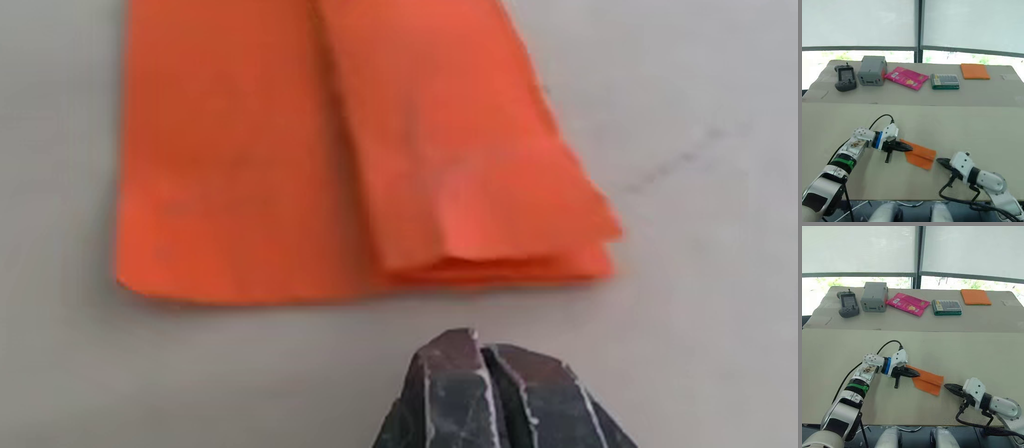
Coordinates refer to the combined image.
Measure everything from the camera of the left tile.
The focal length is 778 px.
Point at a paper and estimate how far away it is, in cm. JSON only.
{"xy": [332, 156], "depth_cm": 12.7}
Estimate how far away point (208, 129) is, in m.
0.127
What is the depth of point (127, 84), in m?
0.134
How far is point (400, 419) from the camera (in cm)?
7.8
